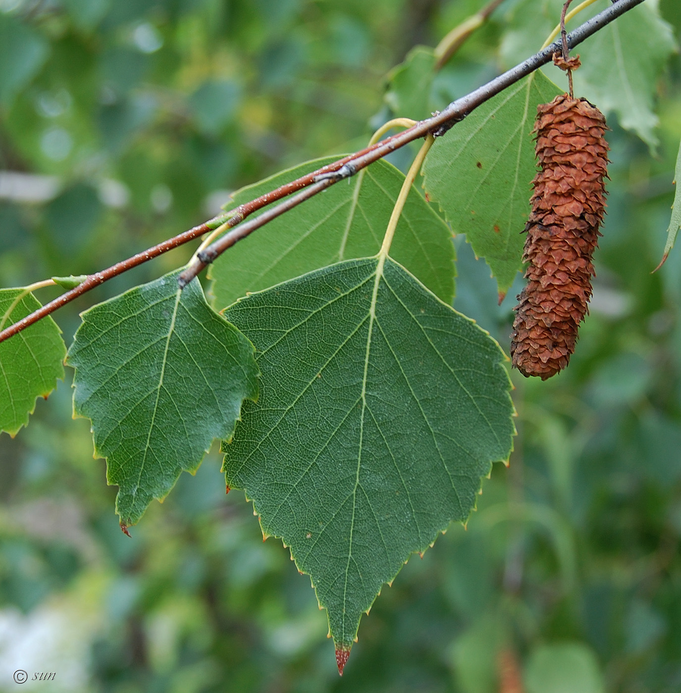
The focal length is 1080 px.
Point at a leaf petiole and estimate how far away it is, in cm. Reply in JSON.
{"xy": [403, 195], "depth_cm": 11.8}
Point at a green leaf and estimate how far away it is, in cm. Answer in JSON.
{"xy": [366, 426], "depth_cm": 11.6}
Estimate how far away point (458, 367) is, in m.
0.118
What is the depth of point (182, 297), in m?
0.114
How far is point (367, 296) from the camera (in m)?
0.118
